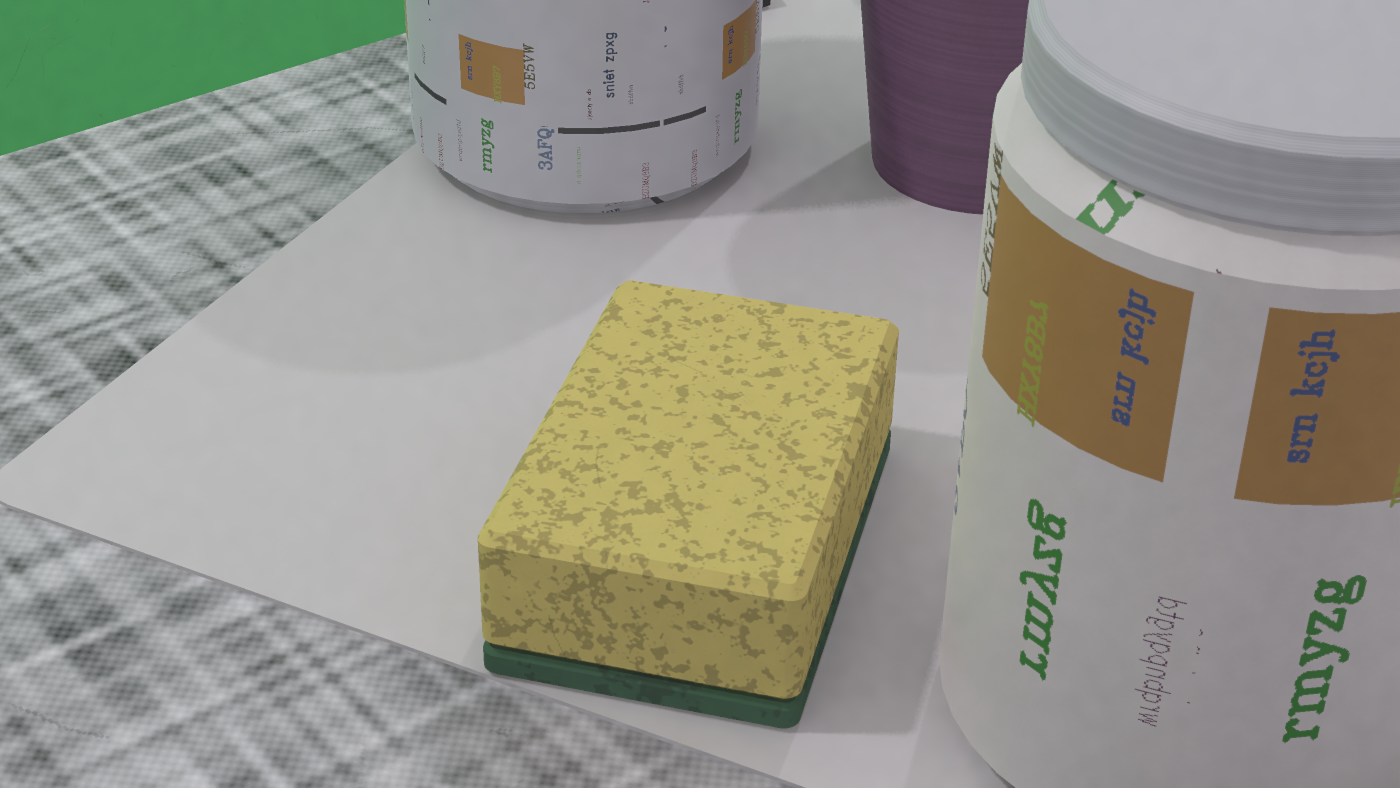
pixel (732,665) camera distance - 389 millimeters
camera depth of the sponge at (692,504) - 396 millimeters
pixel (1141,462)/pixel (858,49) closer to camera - pixel (1141,462)
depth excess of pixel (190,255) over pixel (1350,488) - 204 millimeters
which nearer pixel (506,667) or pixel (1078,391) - pixel (1078,391)
